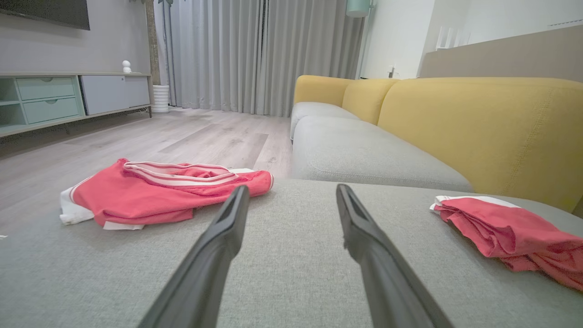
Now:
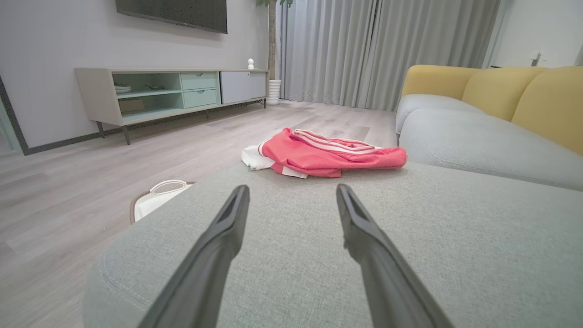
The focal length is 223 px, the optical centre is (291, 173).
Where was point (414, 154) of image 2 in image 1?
[298, 164]
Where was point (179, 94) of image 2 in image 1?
[17, 106]
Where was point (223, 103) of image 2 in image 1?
[89, 114]
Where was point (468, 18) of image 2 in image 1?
[341, 35]
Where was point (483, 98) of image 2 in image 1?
[356, 104]
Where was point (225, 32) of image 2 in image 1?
[86, 28]
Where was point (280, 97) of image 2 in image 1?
[171, 104]
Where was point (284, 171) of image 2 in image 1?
[106, 225]
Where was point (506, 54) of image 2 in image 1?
[371, 67]
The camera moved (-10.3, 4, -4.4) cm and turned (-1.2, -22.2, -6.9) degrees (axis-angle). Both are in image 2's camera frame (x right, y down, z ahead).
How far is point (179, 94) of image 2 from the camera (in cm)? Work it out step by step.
Match in image 1: (17, 106)
Lens distortion: too large to triangulate
Estimated depth ~ 185.3 cm
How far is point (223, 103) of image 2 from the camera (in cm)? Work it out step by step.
Match in image 1: (89, 114)
Lens distortion: too large to triangulate
Estimated depth ~ 229.3 cm
